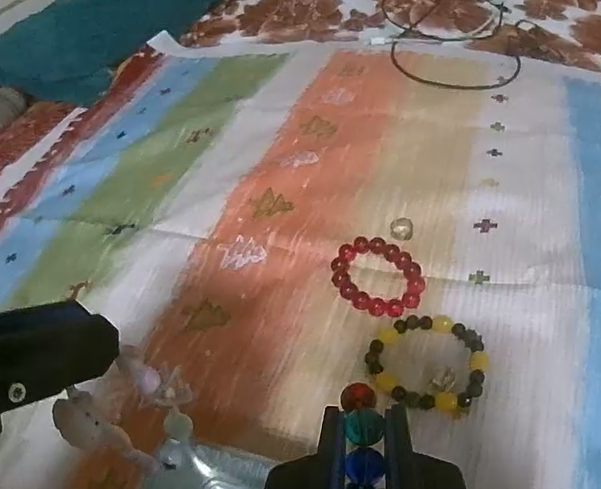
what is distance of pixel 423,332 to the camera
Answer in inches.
13.0 inches
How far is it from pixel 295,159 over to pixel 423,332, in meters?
0.240 meters
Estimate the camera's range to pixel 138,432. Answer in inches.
11.7 inches
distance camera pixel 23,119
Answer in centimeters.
73.8 centimeters
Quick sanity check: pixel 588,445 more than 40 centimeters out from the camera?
No
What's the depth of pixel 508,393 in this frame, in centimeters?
28.1 centimeters
